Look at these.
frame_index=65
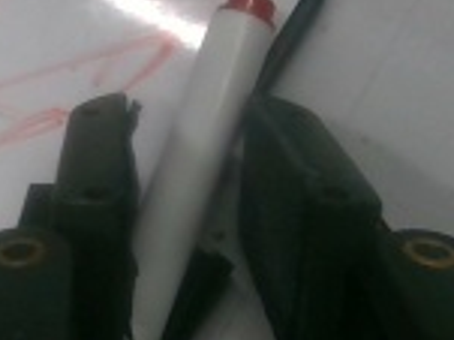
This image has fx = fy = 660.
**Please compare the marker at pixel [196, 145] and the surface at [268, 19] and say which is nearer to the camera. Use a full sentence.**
Between the surface at [268, 19] and the marker at pixel [196, 145], the nearer to the camera turns out to be the marker at pixel [196, 145].

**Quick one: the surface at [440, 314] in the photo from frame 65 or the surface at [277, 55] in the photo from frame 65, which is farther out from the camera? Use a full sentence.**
Of the surface at [277, 55] in the photo from frame 65 and the surface at [440, 314] in the photo from frame 65, the more distant from the viewpoint is the surface at [277, 55] in the photo from frame 65.

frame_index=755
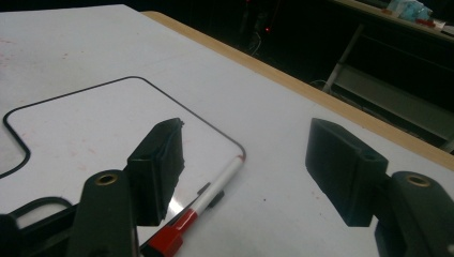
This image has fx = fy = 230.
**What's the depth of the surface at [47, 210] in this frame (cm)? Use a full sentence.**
The estimated depth of the surface at [47, 210] from the camera is 17.1 cm.

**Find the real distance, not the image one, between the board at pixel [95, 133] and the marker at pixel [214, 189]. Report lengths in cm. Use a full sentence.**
The estimated distance from the marker at pixel [214, 189] to the board at pixel [95, 133] is 13.5 cm.

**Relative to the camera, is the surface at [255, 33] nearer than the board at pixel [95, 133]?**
no

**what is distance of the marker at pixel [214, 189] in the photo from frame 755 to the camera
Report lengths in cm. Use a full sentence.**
The marker at pixel [214, 189] in the photo from frame 755 is at a depth of 20.7 cm.

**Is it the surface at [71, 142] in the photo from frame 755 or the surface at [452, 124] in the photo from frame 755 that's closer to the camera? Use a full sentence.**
Looking at the surface at [71, 142] in the photo from frame 755 and the surface at [452, 124] in the photo from frame 755, the camera sits closer to the surface at [71, 142] in the photo from frame 755.

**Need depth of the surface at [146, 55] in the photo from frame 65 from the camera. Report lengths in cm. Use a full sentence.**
The range from the camera to the surface at [146, 55] in the photo from frame 65 is 12.3 cm.

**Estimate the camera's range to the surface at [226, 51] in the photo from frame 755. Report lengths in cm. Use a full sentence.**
Along the camera's viewing axis, the surface at [226, 51] in the photo from frame 755 is 51.7 cm out.

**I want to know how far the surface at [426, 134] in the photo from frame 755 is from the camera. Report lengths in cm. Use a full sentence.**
The surface at [426, 134] in the photo from frame 755 appears at a camera distance of 138.3 cm.

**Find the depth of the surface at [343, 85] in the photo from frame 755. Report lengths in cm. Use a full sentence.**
Seen from the camera, the surface at [343, 85] in the photo from frame 755 lies at a depth of 154.9 cm.

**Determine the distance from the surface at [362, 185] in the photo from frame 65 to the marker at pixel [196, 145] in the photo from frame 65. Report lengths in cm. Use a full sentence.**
The surface at [362, 185] in the photo from frame 65 and the marker at pixel [196, 145] in the photo from frame 65 are 2.6 cm apart.

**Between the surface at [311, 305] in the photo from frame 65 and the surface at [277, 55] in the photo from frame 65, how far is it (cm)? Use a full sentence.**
The real-world distance between the surface at [277, 55] in the photo from frame 65 and the surface at [311, 305] in the photo from frame 65 is approximately 5.7 cm.

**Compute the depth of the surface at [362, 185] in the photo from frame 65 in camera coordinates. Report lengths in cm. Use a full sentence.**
Judging by eye, the surface at [362, 185] in the photo from frame 65 is 7.8 cm from the camera.

